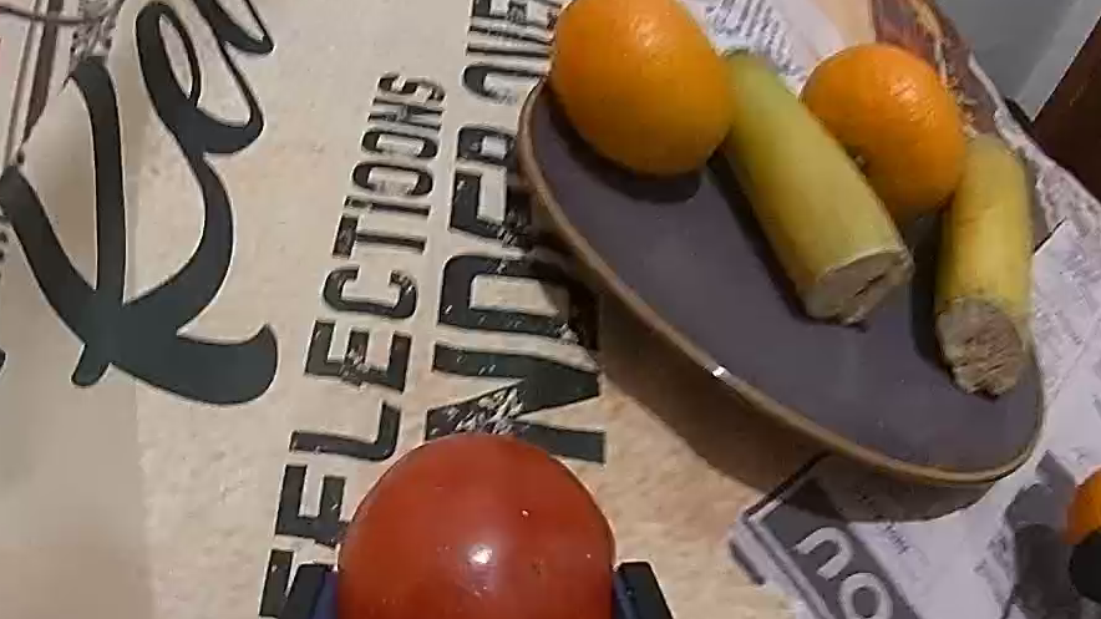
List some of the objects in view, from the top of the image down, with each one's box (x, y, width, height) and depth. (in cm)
banana piece: [725, 51, 187, 273]; 19.1 cm
dark gray plate: [518, 85, 524, 398]; 21.7 cm
banana piece: [935, 133, 97, 262]; 19.8 cm

